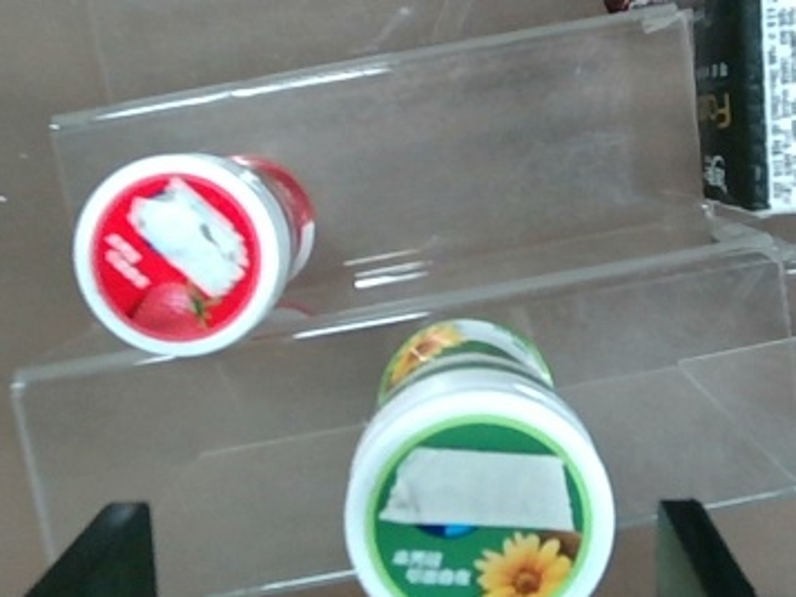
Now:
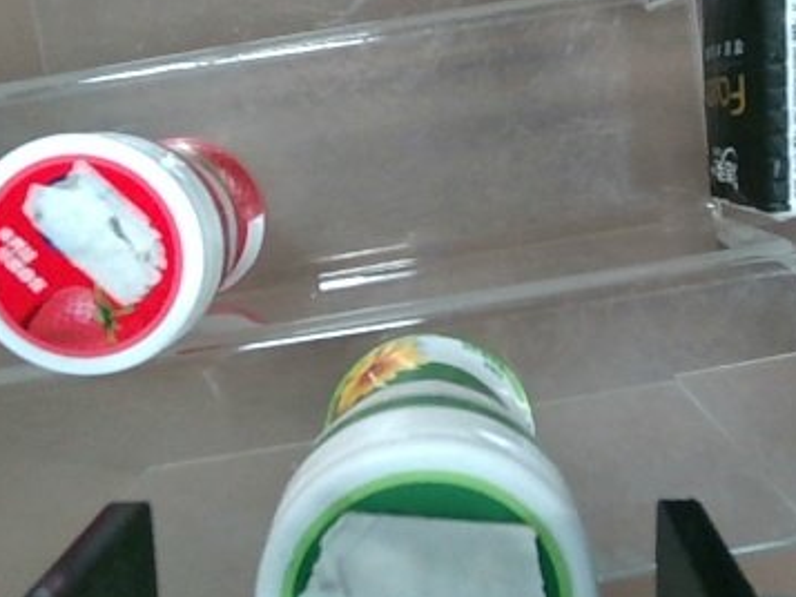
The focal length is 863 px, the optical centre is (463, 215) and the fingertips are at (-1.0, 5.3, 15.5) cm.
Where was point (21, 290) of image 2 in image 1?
[127, 286]
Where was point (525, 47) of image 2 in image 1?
[539, 70]
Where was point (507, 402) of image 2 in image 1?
[534, 370]
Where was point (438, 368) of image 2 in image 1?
[475, 344]
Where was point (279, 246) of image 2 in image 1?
[327, 248]
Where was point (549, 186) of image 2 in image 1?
[562, 191]
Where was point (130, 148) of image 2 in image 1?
[215, 165]
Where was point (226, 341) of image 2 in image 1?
[285, 330]
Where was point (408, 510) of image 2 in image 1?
[464, 445]
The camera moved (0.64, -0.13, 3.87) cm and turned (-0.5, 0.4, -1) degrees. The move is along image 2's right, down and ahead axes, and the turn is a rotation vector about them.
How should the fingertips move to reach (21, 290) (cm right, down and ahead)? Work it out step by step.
In image 1: (127, 286)
Lens distortion: small
Without the rotation = (127, 286) rotated by (0.5, -0.4, 1) degrees = (119, 273)
Parallax in x = 119 - 21 = 98 px
Pixels from centre = 119 - 463 = -344 px
Depth = (focal length * move right - pixels from centre * move ahead) / parallax = (863 * 0.64 - (-344) * 3.87) / 98 = (552.32 - (-1331.28)) / 98 = 1883.6 / 98 = 19.2 cm
Right of the camera = (x - centre x) * depth / focal length = (21 - 463) * 19.2 / 863 = -9.8 cm
Down from the camera = (y - centre y) * depth / focal length = (290 - 215) * 19.2 / 863 = 1.7 cm
Offset = (right, down, depth) - fingertips = (-9.8, 1.7, 19.2) - (-1.0, 5.3, 15.5) = (-8.8, -3.6, 3.7) cm
Between the fingers? no
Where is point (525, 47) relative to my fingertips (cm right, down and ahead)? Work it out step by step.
In image 1: (539, 70)
Lens distortion: small
Without the rotation = (539, 70) rotated by (0.5, -0.4, 1) degrees = (536, 64)
Parallax in y = 64 - 47 = 17 px
Pixels from centre = 64 - 215 = -151 px
Depth = (focal length * move down - pixels from centre * move ahead) / parallax = (863 * (-0.13) - (-151) * 3.87) / 17 = (-112.19 - (-584.37)) / 17 = 472.18 / 17 = 27.8 cm
Right of the camera = (x - centre x) * depth / focal length = (525 - 463) * 27.8 / 863 = 2.0 cm
Down from the camera = (y - centre y) * depth / focal length = (47 - 215) * 27.8 / 863 = -5.4 cm
Offset = (right, down, depth) - fingertips = (2.0, -5.4, 27.8) - (-1.0, 5.3, 15.5) = (3.0, -10.7, 12.3) cm
Between the fingers? no
